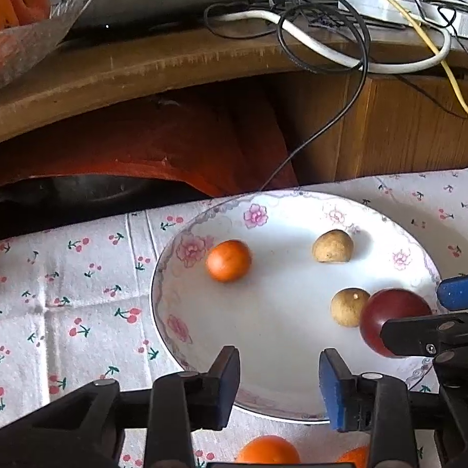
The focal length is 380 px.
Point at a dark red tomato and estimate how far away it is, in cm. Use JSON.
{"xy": [390, 304], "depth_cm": 19.3}
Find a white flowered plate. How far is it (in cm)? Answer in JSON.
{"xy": [273, 313], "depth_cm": 24.5}
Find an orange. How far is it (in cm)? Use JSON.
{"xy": [270, 449], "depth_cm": 16.1}
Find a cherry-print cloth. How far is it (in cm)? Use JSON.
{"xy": [47, 313], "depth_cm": 23.3}
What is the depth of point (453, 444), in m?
0.071
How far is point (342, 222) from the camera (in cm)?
28.9
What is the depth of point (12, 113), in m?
0.177
